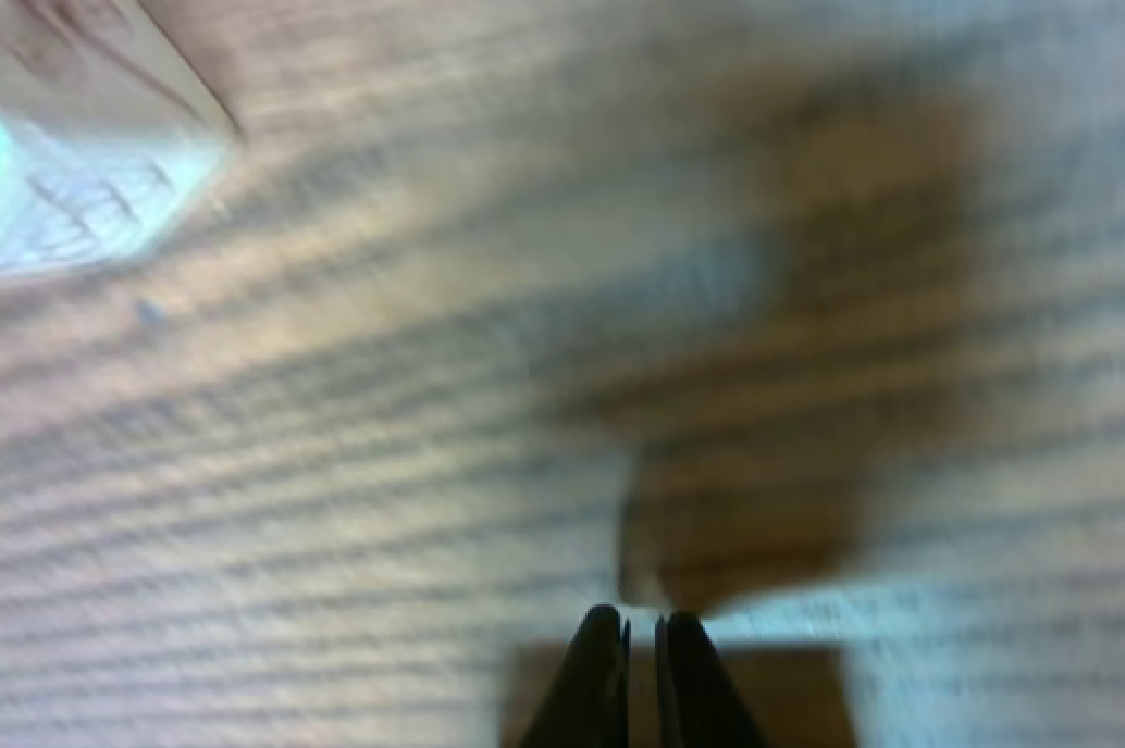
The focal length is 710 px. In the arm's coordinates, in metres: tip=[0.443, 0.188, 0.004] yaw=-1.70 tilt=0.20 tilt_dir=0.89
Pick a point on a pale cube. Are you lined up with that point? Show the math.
Pale cube: pixel (70, 131)
Going straight down, the gripper lands at: (670, 607)
Offset right in the picture ≈ -0.060 m
Offset up in the picture ≈ 0.065 m
Picture right, in the arm's axes = (cos(yaw), sin(yaw)) = (cos(-1.70), sin(-1.70)) = (-0.129, -0.992)
Picture up, in the arm's axes = (-sin(yaw), cos(yaw)) = (0.992, -0.129)
Move = offset right * picture right + offset up * picture up = -0.060 * (-0.129, -0.992) + 0.065 * (0.992, -0.129) = (0.072, 0.051) m
New position = tip + move = (0.443, 0.188) + (0.072, 0.051) = (0.515, 0.239) m
Length of the move = sqrt(0.072^2 + 0.051^2) = 0.088 m
Lined up (within 0.02 m)? 0.088 >= 0.02, so no
